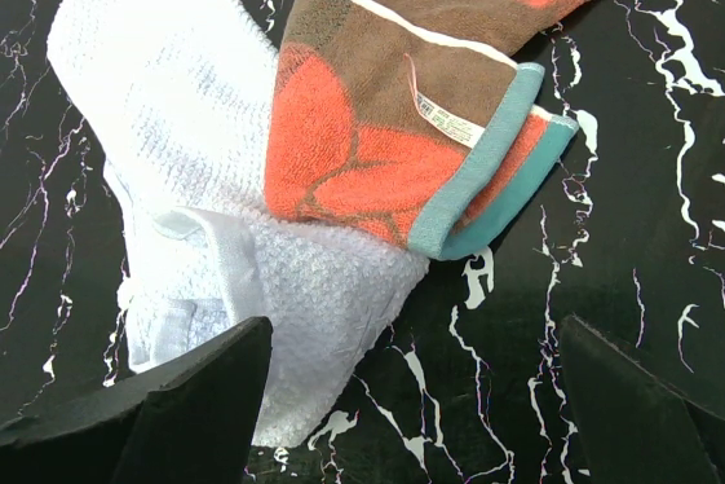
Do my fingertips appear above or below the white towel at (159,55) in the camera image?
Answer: Below.
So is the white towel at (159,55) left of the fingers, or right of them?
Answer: Left.
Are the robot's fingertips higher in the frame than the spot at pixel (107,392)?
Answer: Yes.
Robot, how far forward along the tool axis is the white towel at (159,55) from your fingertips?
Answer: About 21.2 centimeters.
